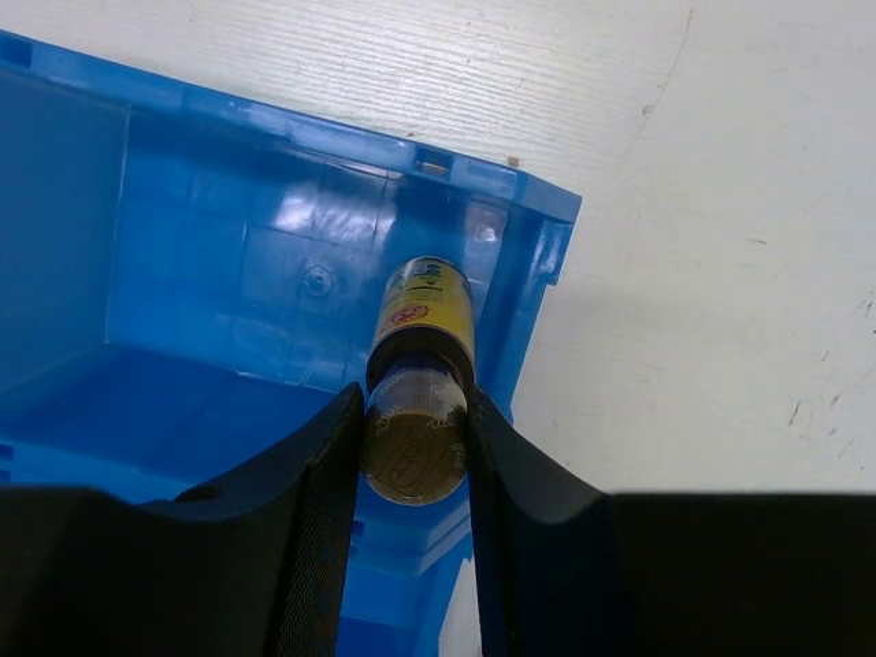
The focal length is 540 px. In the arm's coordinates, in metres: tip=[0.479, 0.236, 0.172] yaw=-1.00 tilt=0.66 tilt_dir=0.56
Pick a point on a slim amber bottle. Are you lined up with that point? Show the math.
Slim amber bottle: at (423, 342)
Where the gripper would land if it went straight down: (415, 396)
Gap right in the picture ≈ 0.002 m
Gap up in the picture ≈ 0.011 m
Picture right, in the arm's axes = (cos(yaw), sin(yaw)) = (cos(-1.00), sin(-1.00)) = (0.540, -0.841)
Picture up, in the arm's axes = (-sin(yaw), cos(yaw)) = (0.841, 0.540)
Move = gap right × picture right + gap up × picture up = 0.002 × (0.540, -0.841) + 0.011 × (0.841, 0.540) = (0.010, 0.004) m
Target = tip + move = (0.479, 0.236) + (0.010, 0.004) = (0.489, 0.240) m
Distance to move = √(0.010² + 0.004²) = 0.011 m
Lined up (within 0.02 m)? 0.011 < 0.02, so yes
